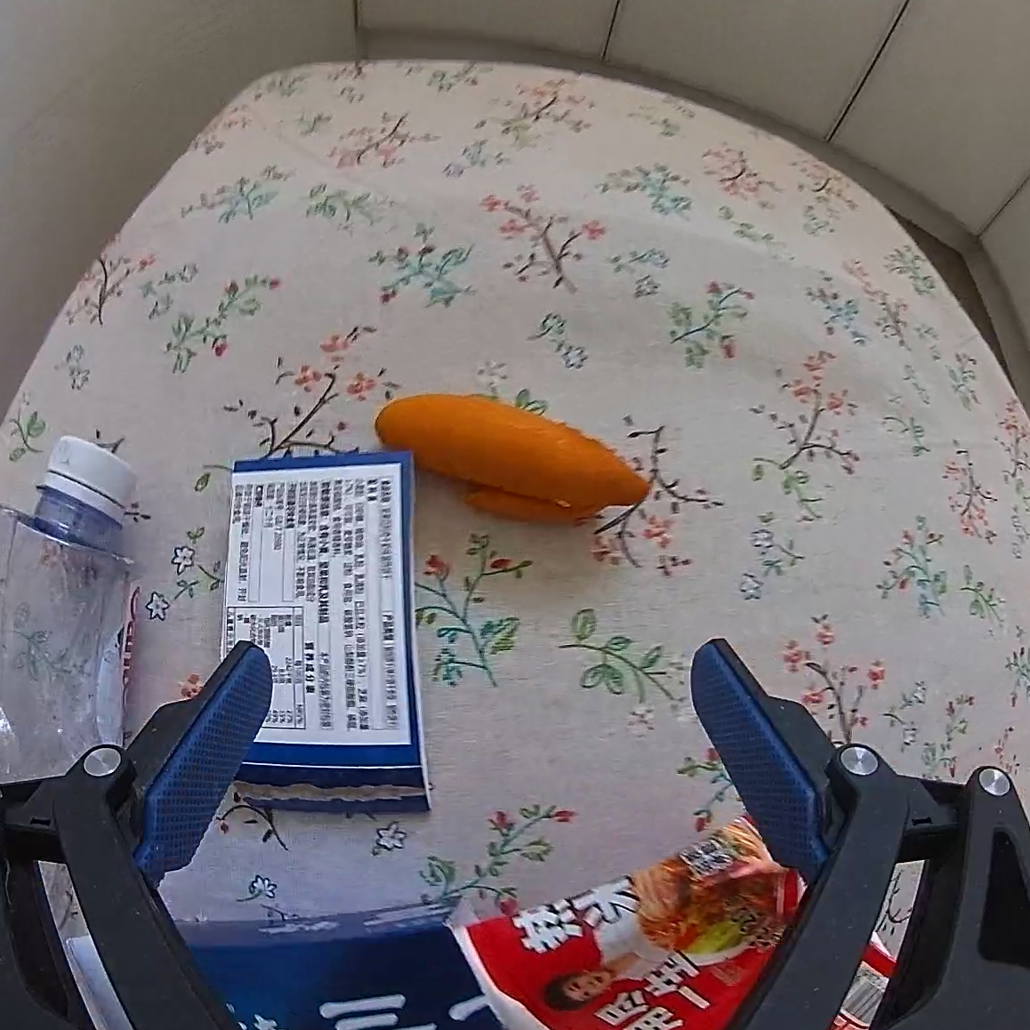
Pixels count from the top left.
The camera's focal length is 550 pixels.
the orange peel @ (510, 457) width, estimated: 3 cm
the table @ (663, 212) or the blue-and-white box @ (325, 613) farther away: the table
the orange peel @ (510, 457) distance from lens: 16 cm
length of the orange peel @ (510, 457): 8 cm
